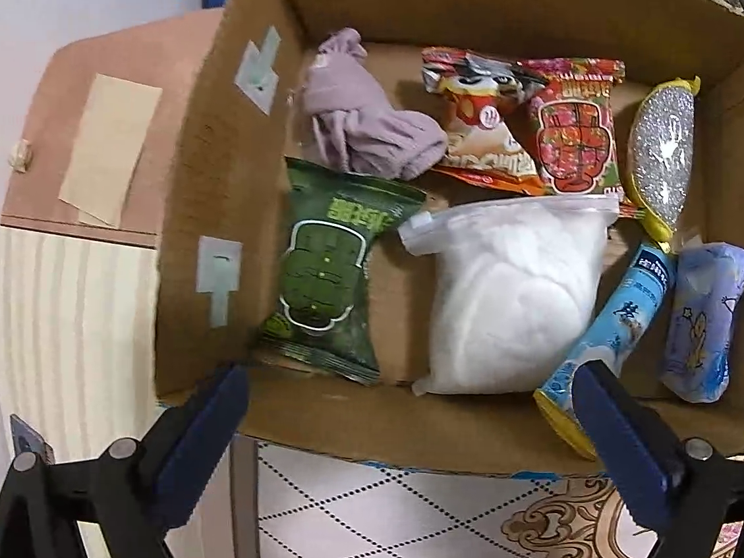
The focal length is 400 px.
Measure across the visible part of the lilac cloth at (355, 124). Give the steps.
Real size: about 5.3 cm
Edges: (320, 156), (387, 97)
Size in pixels = sqrt((387 - 320)^2 + (156 - 97)^2) = 89 px
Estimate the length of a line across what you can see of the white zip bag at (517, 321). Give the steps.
Real size: about 10.6 cm
Edges: (507, 198), (524, 391)
Size in pixels = sqrt((524 - 507)^2 + (391 - 198)^2) = 194 px
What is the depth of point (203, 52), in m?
0.289
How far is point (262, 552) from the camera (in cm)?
24.3
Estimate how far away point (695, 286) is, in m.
0.200
